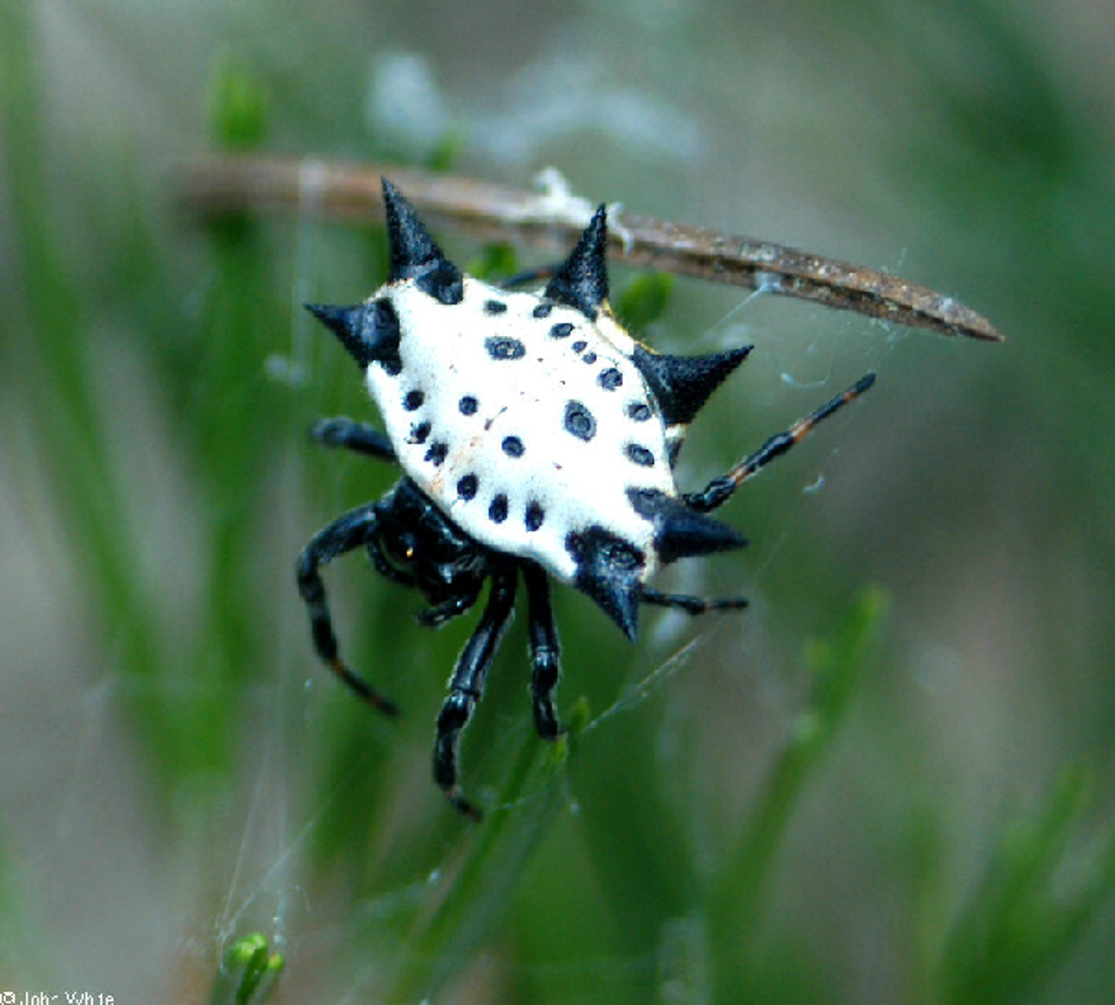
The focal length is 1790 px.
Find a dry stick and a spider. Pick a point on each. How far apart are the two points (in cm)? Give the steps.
Dry stick: at (562, 229), depth: about 3.8 cm
Spider: at (521, 463), depth: about 3.6 cm
Gap across the image: about 0.5 cm
Depth gap = 3.8 - 3.6 = 0.2 cm
Distance = sqrt(gap across the image^2 + depth gap^2) = sqrt(0.5^2 + 0.2^2) = 0.5 cm
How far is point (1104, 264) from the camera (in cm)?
4.7
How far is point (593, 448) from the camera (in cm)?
3.6
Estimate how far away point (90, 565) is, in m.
0.04
